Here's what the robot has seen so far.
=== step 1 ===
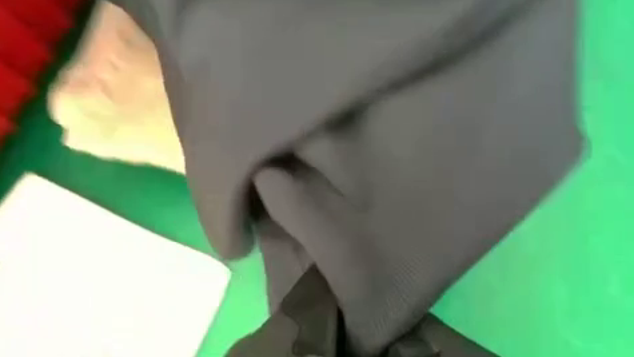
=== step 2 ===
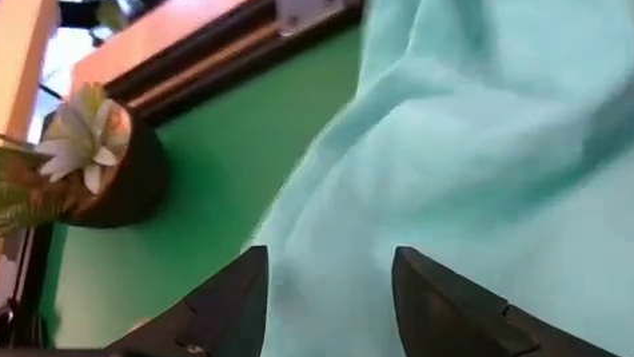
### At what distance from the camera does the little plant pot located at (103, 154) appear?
~27.2 cm.

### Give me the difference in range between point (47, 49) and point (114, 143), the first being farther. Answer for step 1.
~6.0 cm.

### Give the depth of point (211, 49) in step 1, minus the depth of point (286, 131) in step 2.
-15.4 cm.

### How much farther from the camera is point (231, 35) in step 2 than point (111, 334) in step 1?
11.5 cm.

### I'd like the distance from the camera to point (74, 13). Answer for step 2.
~195.6 cm.

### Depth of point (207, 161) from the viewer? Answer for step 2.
~33.4 cm.

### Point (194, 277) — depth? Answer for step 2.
~29.1 cm.

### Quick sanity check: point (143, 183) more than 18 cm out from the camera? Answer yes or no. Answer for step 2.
Yes.

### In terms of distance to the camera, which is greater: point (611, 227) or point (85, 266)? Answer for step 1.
Point (85, 266).

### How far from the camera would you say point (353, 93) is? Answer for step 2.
~29.2 cm.

